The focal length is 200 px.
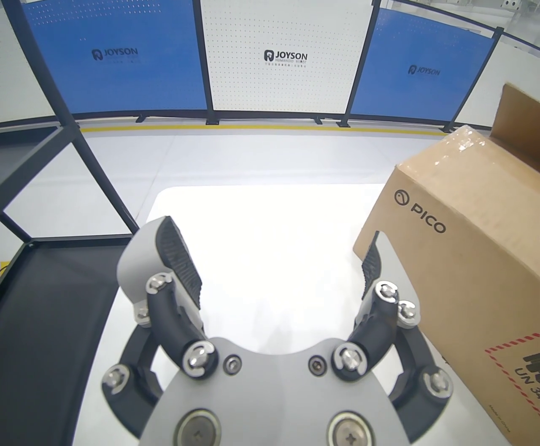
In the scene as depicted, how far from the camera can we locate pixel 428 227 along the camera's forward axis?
0.641 ft

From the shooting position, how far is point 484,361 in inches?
7.25

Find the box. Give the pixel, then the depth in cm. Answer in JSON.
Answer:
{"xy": [456, 237], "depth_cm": 17.6}

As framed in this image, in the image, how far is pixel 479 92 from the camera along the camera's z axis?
2212 mm

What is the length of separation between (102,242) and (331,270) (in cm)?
67.8

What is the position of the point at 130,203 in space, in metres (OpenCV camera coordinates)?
(-0.949, -0.131, 1.284)

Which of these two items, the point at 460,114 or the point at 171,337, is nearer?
the point at 171,337

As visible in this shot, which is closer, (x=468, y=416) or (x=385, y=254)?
(x=385, y=254)

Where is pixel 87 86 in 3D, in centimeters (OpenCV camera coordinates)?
(-175.5, -126.9, 172.4)

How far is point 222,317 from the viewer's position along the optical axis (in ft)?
0.851

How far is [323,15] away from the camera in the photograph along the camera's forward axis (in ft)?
5.353

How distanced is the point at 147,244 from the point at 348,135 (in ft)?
8.129

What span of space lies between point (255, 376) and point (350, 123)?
111.03 inches

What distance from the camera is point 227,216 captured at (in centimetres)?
37.7

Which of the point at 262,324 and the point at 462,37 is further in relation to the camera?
the point at 462,37

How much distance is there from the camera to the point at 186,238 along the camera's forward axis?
33.7 centimetres

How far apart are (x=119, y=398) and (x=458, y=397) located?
0.336 meters

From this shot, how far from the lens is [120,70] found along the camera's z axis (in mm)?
1689
